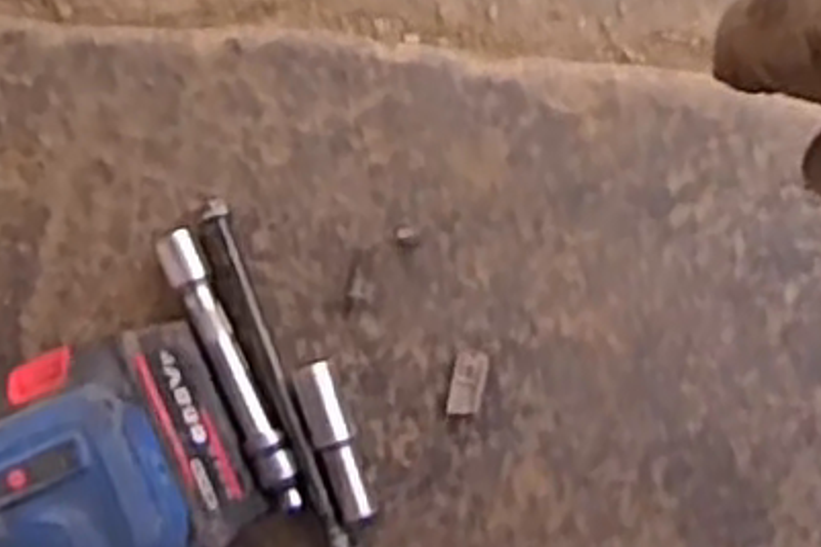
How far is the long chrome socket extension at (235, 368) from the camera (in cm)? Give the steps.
Endpoints: (169, 233), (292, 510)
Actual size ≈ 15.0 cm
Size in the image = √((292 - 169)² + (510 - 233)²) = 303 px
Focal length ≈ 1290 px
Distance = focal length × actual size / size in the image = 1290 × 15.0 / 303 = 63.9 cm
